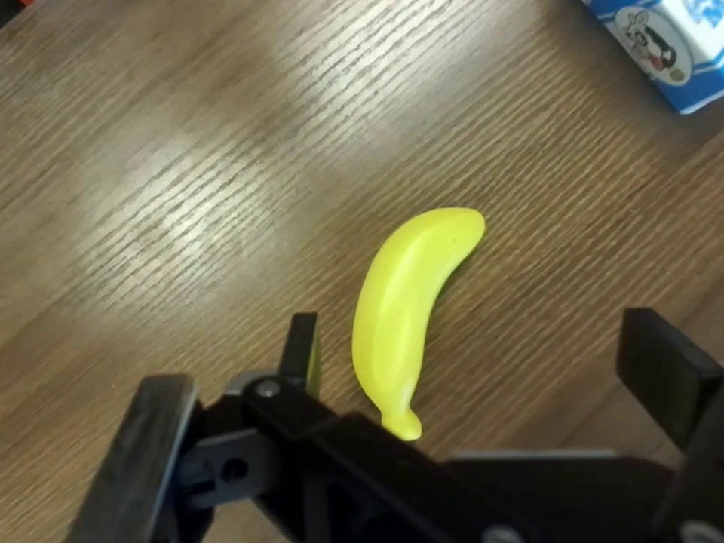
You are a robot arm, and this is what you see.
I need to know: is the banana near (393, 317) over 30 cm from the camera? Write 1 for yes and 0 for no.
0

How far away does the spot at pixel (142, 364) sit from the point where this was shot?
Around 24.2 cm.

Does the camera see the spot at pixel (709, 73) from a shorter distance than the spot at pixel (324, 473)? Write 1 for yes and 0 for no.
0

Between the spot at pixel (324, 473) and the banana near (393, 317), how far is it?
Around 13.3 cm.

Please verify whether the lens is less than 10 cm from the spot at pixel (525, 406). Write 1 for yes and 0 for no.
0

